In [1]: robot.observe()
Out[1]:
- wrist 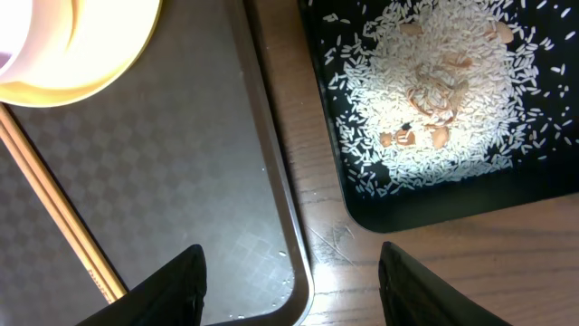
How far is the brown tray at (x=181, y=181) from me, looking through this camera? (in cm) Around 22.7cm
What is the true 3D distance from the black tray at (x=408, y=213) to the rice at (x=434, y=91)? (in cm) Around 8.6cm
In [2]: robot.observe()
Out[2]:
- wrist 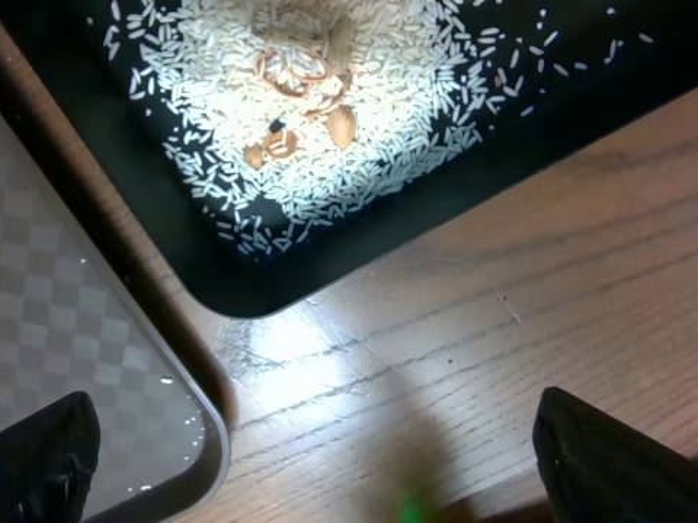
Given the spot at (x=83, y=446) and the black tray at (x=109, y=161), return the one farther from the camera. The black tray at (x=109, y=161)
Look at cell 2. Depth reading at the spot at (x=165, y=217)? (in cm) Around 17.7cm
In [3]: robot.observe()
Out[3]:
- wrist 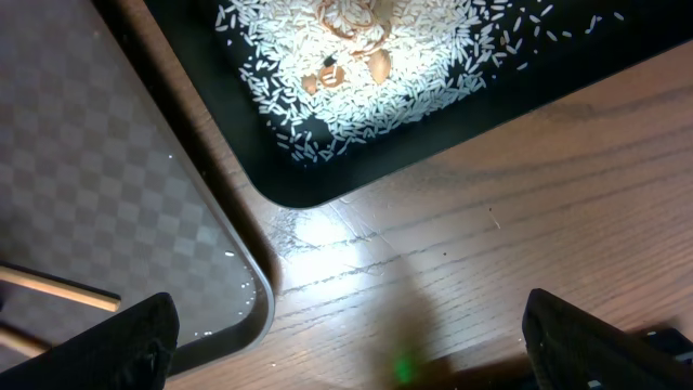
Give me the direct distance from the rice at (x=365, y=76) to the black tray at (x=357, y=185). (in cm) Around 6.0cm
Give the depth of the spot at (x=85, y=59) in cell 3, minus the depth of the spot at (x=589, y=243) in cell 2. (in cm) -3.8cm
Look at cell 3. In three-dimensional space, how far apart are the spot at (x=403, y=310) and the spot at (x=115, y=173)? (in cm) Around 20.5cm
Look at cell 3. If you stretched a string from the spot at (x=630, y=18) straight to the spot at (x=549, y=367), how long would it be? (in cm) Around 18.7cm
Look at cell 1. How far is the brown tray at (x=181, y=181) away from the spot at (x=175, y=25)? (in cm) Around 11.3cm
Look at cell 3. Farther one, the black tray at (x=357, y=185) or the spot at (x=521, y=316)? The spot at (x=521, y=316)
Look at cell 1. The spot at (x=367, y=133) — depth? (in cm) Around 21.3cm
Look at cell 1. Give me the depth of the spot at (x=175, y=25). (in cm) Around 20.6cm
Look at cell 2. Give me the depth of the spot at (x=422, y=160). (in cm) Around 20.2cm
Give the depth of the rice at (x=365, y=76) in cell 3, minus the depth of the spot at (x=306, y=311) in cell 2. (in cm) -3.9cm
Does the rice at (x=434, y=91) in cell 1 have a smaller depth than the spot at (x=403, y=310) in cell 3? Yes
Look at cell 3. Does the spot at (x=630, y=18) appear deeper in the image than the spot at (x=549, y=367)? Yes
